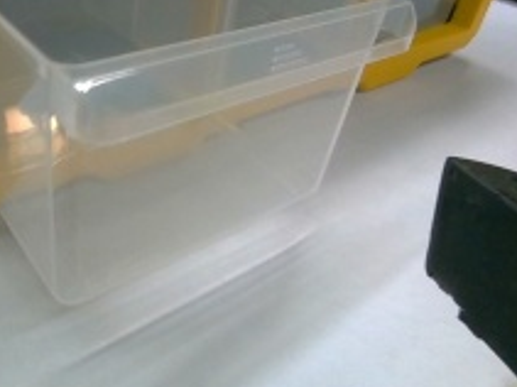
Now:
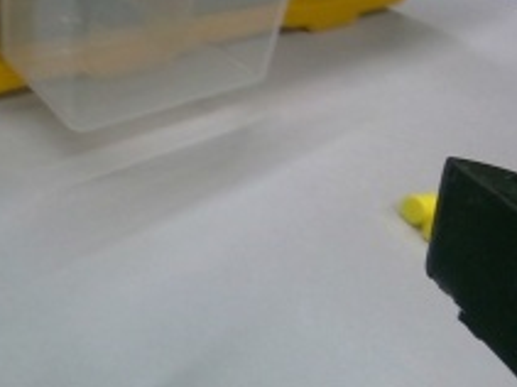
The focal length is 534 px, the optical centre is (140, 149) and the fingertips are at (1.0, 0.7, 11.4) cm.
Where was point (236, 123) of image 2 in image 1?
[280, 243]
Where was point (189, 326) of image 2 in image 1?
out of view
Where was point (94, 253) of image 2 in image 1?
out of view
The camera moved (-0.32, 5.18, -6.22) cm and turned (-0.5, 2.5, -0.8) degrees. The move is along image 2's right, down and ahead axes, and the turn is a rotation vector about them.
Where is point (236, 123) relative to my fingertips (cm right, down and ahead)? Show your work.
Same point in image 1: (280, 243)
Lens distortion: small
Without the rotation = (280, 243) rotated by (0.5, -2.5, 0.8) degrees = (254, 239)
Disparity in y = 239 − 123 = 116 px
Pixels from centre = 239 − 149 = 90 px
Depth = (focal length × move down − pixels from centre × move ahead) ÷ disparity = (534 × 5.18 − 90 × (-6.22)) ÷ 116 = (2766.12 − (-559.8)) ÷ 116 = 3325.92 ÷ 116 = 28.7 cm
Right of the camera = (x − centre x) × depth ÷ focal length = (236 − 140) × 28.7 ÷ 534 = 5.2 cm
Down from the camera = (y − centre y) × depth ÷ focal length = (123 − 149) × 28.7 ÷ 534 = -1.4 cm
From the fingertips = (right, down, depth) − fingertips = (5.2, -1.4, 28.7) − (1.0, 0.7, 11.4) = (4.2, -2.1, 17.3) cm
Between the fingers? no
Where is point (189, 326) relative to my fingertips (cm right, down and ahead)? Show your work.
Same point in image 1: out of view, so can't triangulate
Depth by eye ≈ 17.8 cm
Right of the camera = (x − centre x) × depth ÷ focal length = (189 − 140) × 17.8 ÷ 534 = 1.6 cm
Down from the camera = (y − centre y) × depth ÷ focal length = (326 − 149) × 17.8 ÷ 534 = 5.9 cm
From the fingertips = (right, down, depth) − fingertips = (1.6, 5.9, 17.8) − (1.0, 0.7, 11.4) = (0.6, 5.2, 6.4) cm
Between the fingers? no
